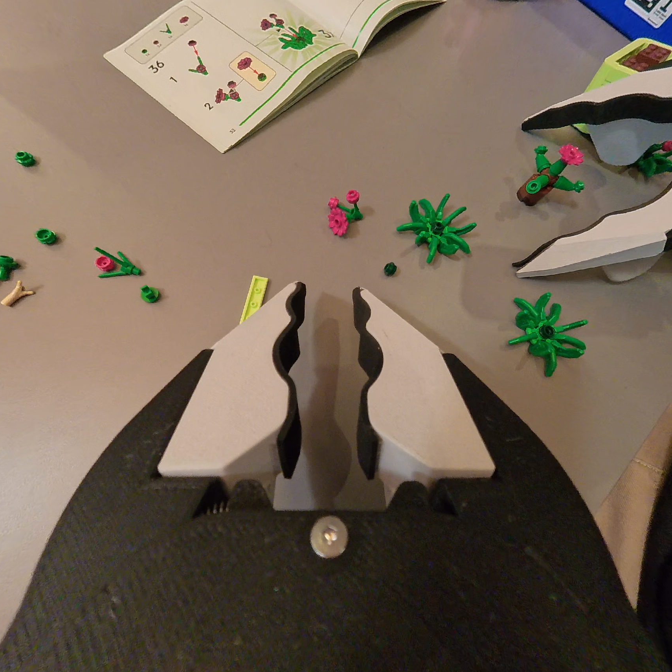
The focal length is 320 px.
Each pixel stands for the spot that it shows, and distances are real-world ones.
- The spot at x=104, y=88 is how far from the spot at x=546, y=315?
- 30.1 centimetres
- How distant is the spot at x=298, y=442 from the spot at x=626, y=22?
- 48.7 centimetres
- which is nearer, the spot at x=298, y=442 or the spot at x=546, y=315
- the spot at x=298, y=442
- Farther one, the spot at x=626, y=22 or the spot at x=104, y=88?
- the spot at x=626, y=22
